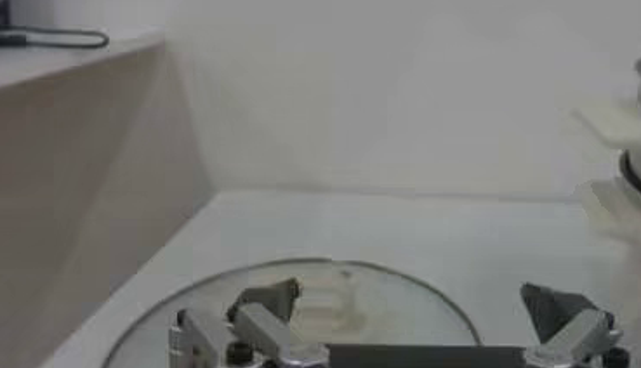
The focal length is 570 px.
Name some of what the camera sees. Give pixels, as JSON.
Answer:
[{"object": "lid", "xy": [164, 351]}]

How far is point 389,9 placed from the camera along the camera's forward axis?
662 mm

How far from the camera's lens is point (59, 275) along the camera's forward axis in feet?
2.98

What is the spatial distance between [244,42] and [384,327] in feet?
1.33

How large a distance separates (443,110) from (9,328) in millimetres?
763

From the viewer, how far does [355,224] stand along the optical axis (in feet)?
2.15

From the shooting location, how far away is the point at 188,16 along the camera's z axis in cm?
71.9

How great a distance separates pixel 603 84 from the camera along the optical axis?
0.64 m

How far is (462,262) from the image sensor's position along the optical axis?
0.56 meters

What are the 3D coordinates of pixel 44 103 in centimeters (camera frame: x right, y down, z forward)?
(-36.6, -11.0, 80.6)

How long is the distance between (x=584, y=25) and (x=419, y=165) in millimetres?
259

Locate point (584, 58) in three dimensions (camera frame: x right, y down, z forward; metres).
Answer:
(0.310, -0.147, 0.631)

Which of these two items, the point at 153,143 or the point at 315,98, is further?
the point at 153,143

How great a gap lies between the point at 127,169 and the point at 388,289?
44.7 cm

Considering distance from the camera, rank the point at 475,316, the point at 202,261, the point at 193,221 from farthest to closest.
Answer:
the point at 193,221, the point at 202,261, the point at 475,316

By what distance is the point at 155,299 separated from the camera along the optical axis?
552 millimetres

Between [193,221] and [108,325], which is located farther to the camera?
[193,221]

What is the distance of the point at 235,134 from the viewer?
2.495 ft
